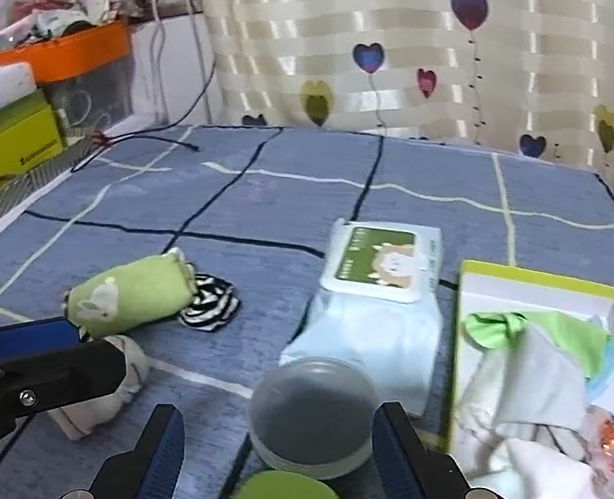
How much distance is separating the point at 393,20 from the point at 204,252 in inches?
17.59

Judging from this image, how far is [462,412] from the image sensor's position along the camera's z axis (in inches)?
10.03

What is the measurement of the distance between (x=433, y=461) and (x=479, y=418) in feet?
0.603

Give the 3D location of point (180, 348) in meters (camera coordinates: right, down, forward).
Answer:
(-0.096, 0.075, 0.327)

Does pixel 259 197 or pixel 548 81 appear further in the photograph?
pixel 548 81

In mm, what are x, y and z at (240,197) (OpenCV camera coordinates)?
(-76, -61, 513)

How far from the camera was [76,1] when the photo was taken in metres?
0.701

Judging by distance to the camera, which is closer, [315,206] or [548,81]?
[315,206]

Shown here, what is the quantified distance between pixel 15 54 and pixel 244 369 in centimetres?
71.4

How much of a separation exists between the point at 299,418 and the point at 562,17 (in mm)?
646

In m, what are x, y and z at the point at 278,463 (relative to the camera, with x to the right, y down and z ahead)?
(-0.012, 0.101, 0.194)

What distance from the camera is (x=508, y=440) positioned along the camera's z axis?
0.662ft

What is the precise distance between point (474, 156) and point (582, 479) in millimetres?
500

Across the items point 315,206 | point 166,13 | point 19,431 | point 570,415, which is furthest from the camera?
point 166,13

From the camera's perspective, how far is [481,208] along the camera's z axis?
483mm

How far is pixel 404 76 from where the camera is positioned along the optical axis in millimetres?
636

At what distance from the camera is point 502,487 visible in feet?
0.633

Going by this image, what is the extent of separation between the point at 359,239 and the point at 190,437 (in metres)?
0.180

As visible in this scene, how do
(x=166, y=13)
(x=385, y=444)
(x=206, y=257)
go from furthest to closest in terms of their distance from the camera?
(x=166, y=13), (x=206, y=257), (x=385, y=444)

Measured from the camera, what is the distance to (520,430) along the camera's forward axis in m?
0.214

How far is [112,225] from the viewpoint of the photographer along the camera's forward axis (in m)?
0.482

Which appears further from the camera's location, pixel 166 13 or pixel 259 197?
pixel 166 13

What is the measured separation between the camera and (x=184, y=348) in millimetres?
327
